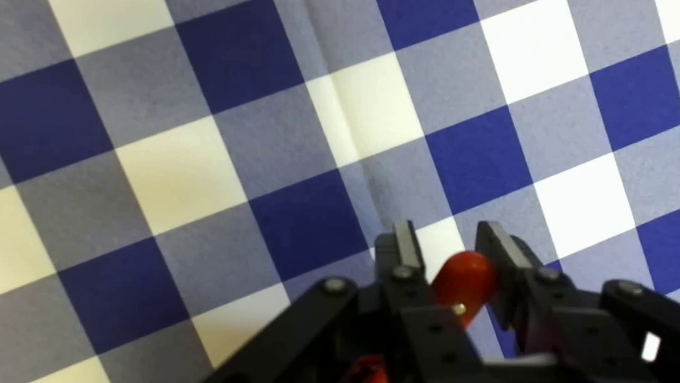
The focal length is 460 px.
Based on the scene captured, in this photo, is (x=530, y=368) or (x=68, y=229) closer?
(x=530, y=368)

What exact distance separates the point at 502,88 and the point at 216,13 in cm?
13.7

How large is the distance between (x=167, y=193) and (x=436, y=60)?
13.8 centimetres

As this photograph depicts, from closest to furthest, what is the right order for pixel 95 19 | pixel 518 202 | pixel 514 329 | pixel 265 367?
1. pixel 265 367
2. pixel 514 329
3. pixel 95 19
4. pixel 518 202

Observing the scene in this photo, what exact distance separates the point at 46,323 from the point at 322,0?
0.189m

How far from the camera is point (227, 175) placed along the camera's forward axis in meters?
0.211

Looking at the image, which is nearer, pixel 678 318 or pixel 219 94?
pixel 678 318

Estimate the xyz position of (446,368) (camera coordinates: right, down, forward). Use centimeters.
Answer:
(2.0, 3.3, 8.4)

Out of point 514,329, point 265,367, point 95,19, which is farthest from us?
point 95,19

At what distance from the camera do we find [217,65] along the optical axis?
0.687ft

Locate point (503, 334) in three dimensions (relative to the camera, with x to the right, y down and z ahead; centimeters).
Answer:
(8.3, 7.2, 22.8)

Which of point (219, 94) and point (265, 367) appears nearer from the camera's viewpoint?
point (265, 367)

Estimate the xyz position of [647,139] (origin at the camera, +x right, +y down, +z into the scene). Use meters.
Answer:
(0.158, -0.027, 0.231)

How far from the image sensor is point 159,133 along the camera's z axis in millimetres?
208

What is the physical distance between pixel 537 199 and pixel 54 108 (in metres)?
0.225

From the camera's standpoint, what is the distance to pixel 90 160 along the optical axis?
205mm

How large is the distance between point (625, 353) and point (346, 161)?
5.75 inches

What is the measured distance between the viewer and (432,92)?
0.219 m

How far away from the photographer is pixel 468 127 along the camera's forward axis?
8.72 inches

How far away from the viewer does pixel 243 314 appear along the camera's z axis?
0.214m

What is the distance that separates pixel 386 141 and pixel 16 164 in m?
0.161

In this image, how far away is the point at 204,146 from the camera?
8.26 inches

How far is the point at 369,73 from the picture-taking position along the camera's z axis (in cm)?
21.6
